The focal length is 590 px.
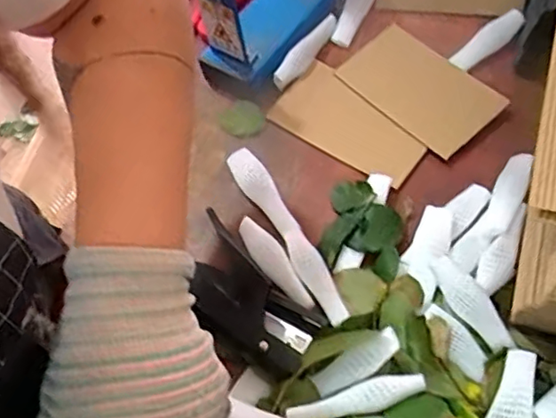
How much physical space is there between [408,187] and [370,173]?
3.3cm

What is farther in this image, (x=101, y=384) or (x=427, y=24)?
(x=427, y=24)

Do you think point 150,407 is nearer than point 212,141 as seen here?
Yes

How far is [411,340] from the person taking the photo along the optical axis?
385mm

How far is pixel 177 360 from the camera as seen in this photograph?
0.875ft

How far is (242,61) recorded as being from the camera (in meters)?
0.527

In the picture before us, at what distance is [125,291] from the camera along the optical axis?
0.268 meters

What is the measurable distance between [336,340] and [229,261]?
0.108 m

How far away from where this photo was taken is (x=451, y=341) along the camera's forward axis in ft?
1.262

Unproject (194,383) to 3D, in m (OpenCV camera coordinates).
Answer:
(-0.038, 0.080, 0.268)

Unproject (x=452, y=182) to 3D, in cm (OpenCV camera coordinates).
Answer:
(14.1, -2.1, 47.4)

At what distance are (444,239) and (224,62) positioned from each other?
25.2 centimetres

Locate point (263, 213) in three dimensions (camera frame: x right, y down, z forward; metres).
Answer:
(-0.012, 0.004, 0.483)

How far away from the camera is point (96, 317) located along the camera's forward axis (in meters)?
0.260

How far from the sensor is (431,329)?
1.274 ft

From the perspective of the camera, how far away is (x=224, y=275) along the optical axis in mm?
444

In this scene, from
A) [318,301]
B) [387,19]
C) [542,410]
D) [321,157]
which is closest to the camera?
[542,410]

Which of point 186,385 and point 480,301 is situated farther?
point 480,301

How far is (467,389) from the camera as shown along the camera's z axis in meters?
0.385

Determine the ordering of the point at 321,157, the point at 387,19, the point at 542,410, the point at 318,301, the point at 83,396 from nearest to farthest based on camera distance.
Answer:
1. the point at 83,396
2. the point at 542,410
3. the point at 318,301
4. the point at 321,157
5. the point at 387,19

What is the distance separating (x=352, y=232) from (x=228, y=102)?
0.594ft

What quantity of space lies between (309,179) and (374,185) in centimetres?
6.6

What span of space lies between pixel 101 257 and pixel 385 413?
0.204 m
